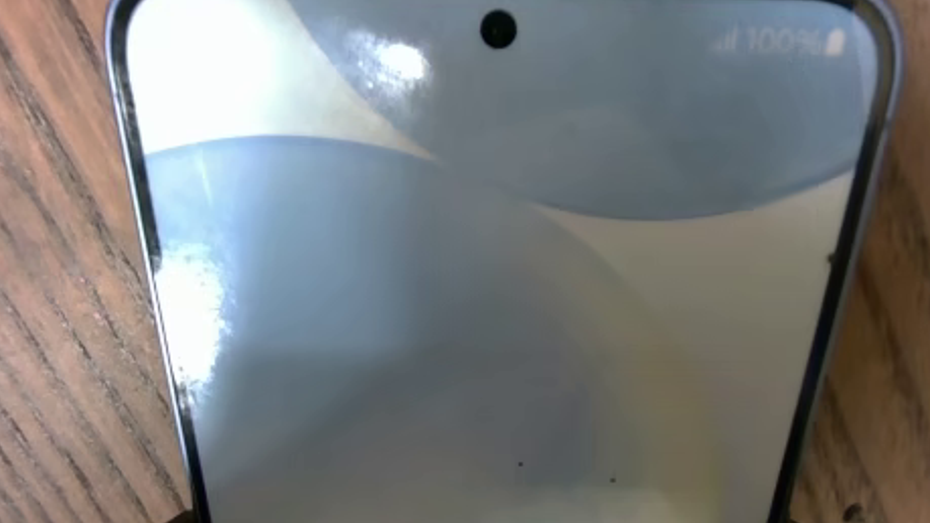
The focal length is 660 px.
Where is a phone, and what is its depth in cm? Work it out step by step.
Pixel: (501, 175)
Edge pixels: (159, 320), (833, 320)
Apparent span = 833 - 159 = 674 px
Real span: about 7.4 cm
Distance from the camera = focal length * real span / apparent span = 660 * 7.4 / 674 = 7.2 cm
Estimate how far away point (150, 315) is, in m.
0.08
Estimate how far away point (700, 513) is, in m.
0.08
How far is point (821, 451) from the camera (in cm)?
9.1
